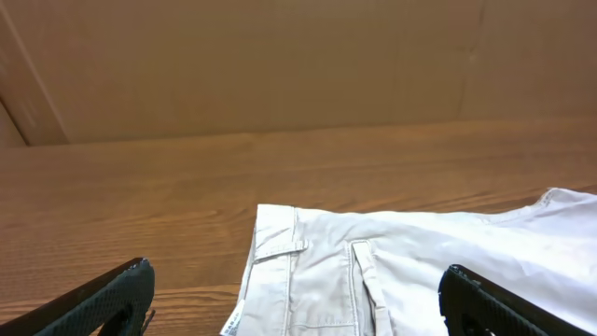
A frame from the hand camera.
[request] Tell me the distance from the viewpoint to the point @ column 279, row 64.
[reply] 0.560 m
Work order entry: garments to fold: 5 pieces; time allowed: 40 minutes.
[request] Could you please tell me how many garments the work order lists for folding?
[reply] 5 pieces.
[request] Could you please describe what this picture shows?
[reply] A piece of white cloth with visible seams lies on a brown wood-grain surface in front of a plain tan panel, with dark gripper tips reaching in from the lower left and right.
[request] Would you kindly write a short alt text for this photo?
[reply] White fabric lying on a brown wooden surface, with two dark gripper fingers at the lower edges.
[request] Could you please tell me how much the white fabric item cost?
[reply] Sorry, the photo can't show its price.
